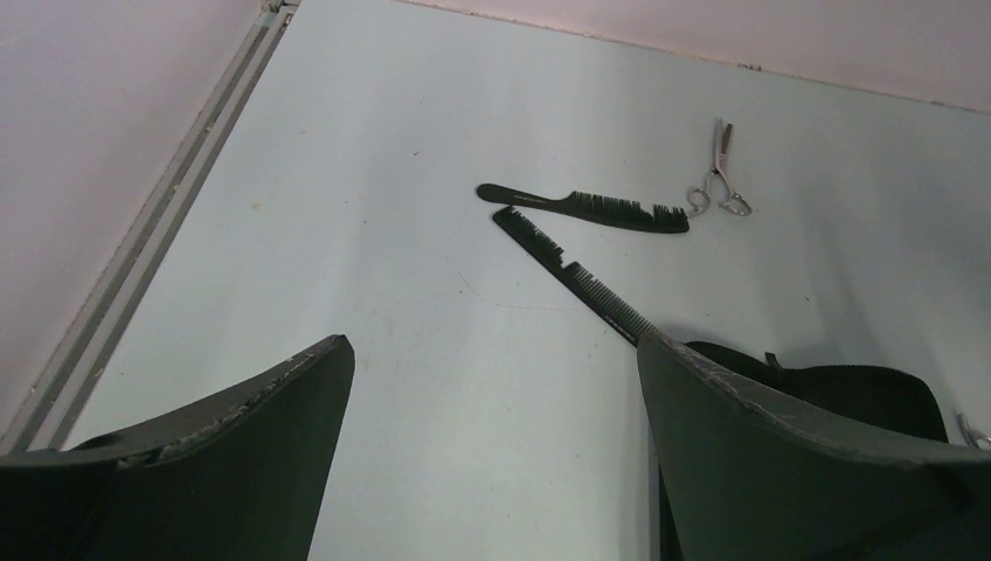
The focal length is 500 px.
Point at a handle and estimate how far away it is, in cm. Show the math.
Pixel: (493, 193)
Edge pixels: (476, 189), (544, 206)
Size in the image = sqrt((544 - 476)^2 + (206 - 189)^2) = 70 px
Actual size: about 6.6 cm
Depth = focal length * actual size / size in the image = 500 * 6.6 / 70 = 47.1 cm
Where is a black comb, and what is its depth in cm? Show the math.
Pixel: (610, 210)
Edge pixels: (477, 191), (688, 224)
Size in the image = sqrt((688 - 477)^2 + (224 - 191)^2) = 214 px
Actual size: about 20.7 cm
Depth = focal length * actual size / size in the image = 500 * 20.7 / 214 = 48.4 cm
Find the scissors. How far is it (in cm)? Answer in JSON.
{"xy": [734, 205], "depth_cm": 51.3}
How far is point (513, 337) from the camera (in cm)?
39.8
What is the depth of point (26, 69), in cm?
32.7
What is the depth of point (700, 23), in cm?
62.3
